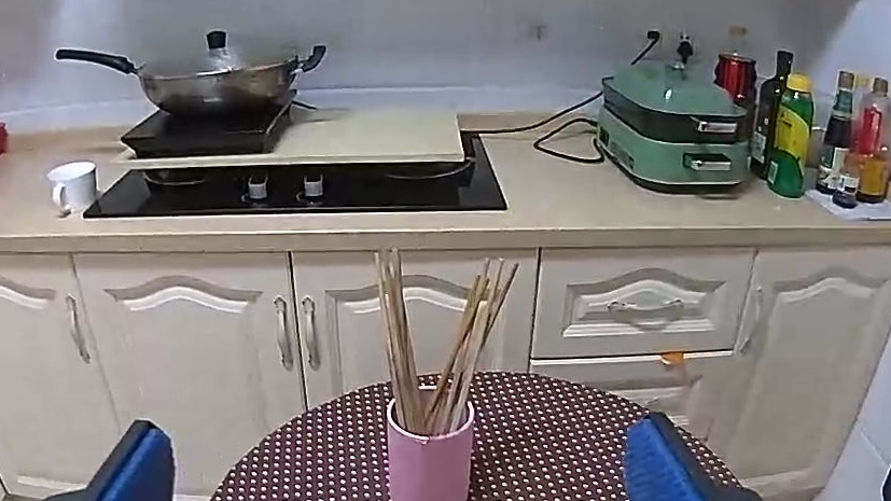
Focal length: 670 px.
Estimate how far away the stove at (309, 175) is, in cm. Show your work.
Real size ≈ 74.2 cm
Edge pixels: (120, 179), (494, 172)
Size in pixels = √((494 - 120)² + (179 - 172)²) = 374 px
Depth = focal length × real size / size in pixels = 670 × 74.2 / 374 = 132.9 cm
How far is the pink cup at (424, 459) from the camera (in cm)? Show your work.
Real size ≈ 7.7 cm
Edge pixels: (388, 459), (471, 461)
Size in pixels = √((471 - 388)² + (461 - 459)²) = 83 px
Depth = focal length × real size / size in pixels = 670 × 7.7 / 83 = 62.2 cm
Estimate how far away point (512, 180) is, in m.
1.226
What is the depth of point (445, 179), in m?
1.221
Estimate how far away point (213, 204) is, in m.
1.144
